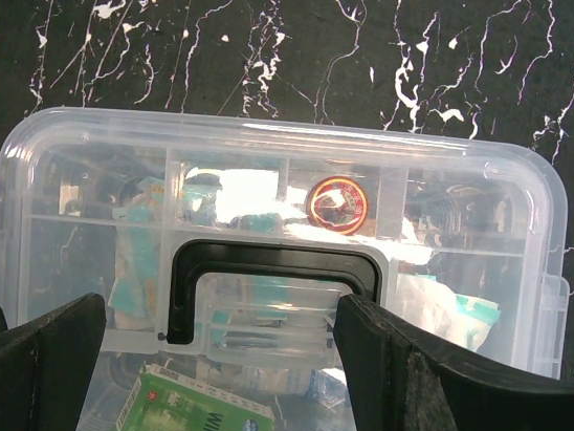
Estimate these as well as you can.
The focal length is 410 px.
**What is the projected distance from the fingertips to the dark handle @ (198, 257) along the approach direction?**
About 1.4 cm along the axis.

**Is the robot's tool lined up with the dark handle @ (198, 257), allowing 2.4 cm of error?**
yes

**If you want to line up with the green packet, is it a left or a right move?**
Left.

